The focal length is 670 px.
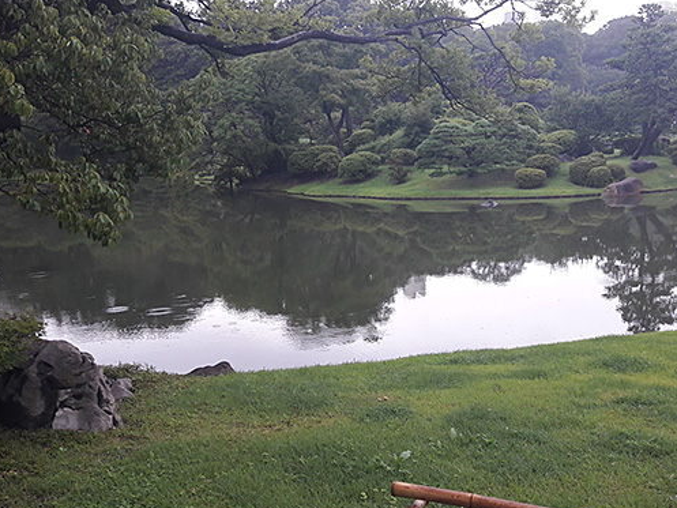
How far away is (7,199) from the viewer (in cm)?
3543

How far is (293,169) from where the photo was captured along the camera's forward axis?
125ft

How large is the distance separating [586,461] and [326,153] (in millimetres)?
33536

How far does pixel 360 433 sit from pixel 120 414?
2.45 meters

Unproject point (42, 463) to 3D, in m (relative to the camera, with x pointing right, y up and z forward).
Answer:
(-2.25, -1.60, 5.09)

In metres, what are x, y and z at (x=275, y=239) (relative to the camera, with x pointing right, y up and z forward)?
(-2.01, 0.47, 21.63)

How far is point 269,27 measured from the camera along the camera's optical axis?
8248 mm

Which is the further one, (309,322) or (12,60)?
(309,322)

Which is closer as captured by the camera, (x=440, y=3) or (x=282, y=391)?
(x=282, y=391)

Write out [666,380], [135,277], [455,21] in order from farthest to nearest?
[135,277] > [455,21] > [666,380]

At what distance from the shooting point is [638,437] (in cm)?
505

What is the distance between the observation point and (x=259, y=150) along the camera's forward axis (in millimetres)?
37733

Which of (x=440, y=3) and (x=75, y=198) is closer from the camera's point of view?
(x=75, y=198)

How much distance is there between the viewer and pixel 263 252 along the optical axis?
19.3 meters

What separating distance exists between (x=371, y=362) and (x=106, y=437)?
3.69 m

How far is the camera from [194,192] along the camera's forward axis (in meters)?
39.3

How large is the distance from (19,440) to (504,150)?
30.1 meters

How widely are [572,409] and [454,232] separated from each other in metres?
16.5

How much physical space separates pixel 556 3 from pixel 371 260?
9.69m

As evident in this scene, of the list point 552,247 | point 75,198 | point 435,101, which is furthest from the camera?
point 435,101

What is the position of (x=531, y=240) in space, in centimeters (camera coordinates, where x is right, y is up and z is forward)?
(588, 41, 2016)

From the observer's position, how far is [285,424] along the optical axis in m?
5.96

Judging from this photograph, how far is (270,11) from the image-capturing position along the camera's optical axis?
27.5ft
